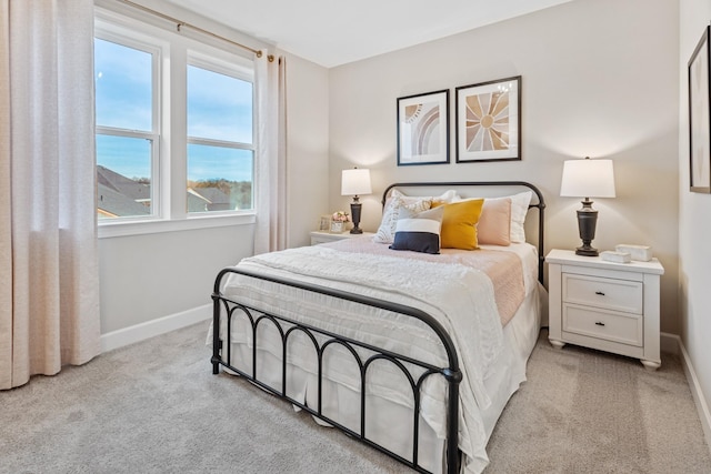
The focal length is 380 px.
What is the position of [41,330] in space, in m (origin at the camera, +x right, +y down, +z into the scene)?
(-1.94, 0.58, 2.32)

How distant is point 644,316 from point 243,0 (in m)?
3.64

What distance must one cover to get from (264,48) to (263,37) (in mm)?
125

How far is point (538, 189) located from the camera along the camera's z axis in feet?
10.3

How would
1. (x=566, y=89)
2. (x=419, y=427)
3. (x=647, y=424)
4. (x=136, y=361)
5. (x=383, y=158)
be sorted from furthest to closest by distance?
1. (x=383, y=158)
2. (x=566, y=89)
3. (x=136, y=361)
4. (x=647, y=424)
5. (x=419, y=427)

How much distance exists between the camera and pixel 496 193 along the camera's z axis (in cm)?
335

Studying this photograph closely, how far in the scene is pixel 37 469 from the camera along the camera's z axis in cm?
153

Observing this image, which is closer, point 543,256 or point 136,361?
point 136,361

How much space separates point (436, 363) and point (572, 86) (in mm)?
2693

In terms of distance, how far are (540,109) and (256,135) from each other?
102 inches

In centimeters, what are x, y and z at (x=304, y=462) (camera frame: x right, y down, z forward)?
(-21, 95, 158)

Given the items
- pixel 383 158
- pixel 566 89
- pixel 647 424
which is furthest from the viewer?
pixel 383 158

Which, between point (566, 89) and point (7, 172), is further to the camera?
point (566, 89)

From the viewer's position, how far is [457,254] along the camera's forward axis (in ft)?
8.20

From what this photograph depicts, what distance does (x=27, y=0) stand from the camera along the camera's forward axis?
2145 millimetres

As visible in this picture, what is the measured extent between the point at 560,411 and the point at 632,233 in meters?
1.61

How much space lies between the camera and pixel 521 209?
121 inches

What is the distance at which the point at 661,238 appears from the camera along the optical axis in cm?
269

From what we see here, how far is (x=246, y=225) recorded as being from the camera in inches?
146

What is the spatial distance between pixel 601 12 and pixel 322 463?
11.6ft

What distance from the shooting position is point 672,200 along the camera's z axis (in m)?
2.64

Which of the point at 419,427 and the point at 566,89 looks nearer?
the point at 419,427

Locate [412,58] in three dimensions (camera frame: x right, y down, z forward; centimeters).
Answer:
(58, -182, 382)
